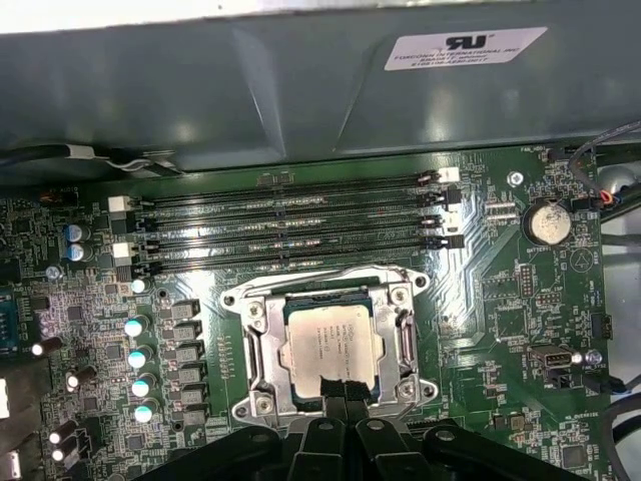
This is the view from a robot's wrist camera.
Would the part of the green motherboard at (x=501, y=302) be in the half of this photo touching the neighbouring image if the neighbour went on the left?

no

If the green motherboard at (x=501, y=302) were slid straight up to the top edge of the photo, would it still be in the left half?

no

Would sliding the cpu at (x=331, y=340) rightward in the image start closing the horizontal gap to the coin battery at (x=548, y=223)?

yes

If the photo is cropped starting at the lower edge, would the cpu at (x=331, y=340) be removed before the coin battery at (x=548, y=223)?

yes

Scanning the photo from the right edge inward, does the coin battery at (x=548, y=223) show up earlier than the cpu at (x=331, y=340)?

yes

